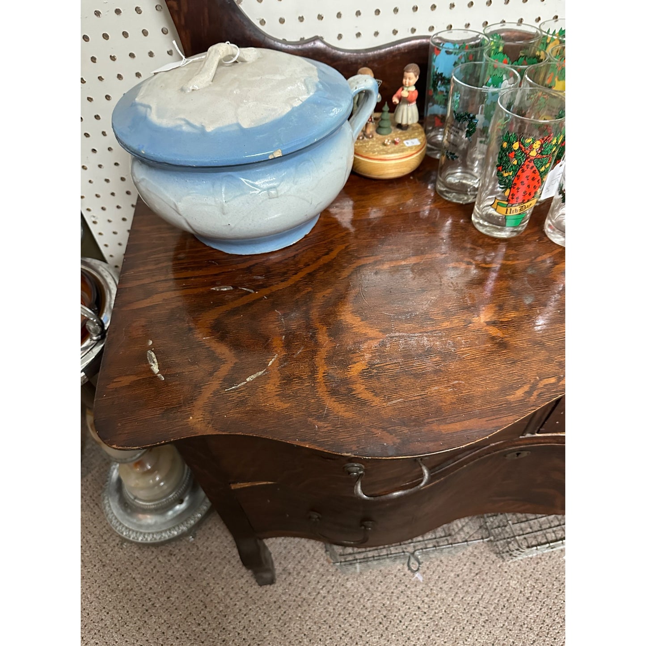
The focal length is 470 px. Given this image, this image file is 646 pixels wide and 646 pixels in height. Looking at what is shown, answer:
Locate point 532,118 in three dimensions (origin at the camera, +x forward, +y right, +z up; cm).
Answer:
(65, 29, 28)

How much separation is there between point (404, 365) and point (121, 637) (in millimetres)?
967

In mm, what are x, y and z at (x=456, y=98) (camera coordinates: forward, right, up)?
(702, 199, 335)

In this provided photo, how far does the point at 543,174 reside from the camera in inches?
25.0

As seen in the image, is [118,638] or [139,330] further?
[118,638]

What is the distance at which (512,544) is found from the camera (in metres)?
1.14

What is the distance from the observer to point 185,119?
0.53 meters

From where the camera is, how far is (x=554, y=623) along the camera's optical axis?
1021 mm

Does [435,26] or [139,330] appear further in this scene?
[435,26]

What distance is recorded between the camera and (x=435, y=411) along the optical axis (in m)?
0.50

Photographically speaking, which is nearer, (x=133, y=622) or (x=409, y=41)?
(x=409, y=41)

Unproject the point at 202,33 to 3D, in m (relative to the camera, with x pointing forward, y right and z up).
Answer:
(0.75, -0.19, 0.46)

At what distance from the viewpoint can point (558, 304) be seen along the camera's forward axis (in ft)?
1.96

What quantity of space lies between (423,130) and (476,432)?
0.53 m

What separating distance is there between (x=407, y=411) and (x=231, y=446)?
0.87ft

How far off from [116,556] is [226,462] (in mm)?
699

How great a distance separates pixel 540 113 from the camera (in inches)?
25.3

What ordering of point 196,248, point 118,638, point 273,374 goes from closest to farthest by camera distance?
point 273,374, point 196,248, point 118,638

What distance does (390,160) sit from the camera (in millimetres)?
747

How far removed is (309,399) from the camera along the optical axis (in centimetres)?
52

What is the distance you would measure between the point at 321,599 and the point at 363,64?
1108 mm

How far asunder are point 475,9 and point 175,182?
60 cm

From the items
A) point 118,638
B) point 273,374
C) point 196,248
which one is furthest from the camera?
point 118,638
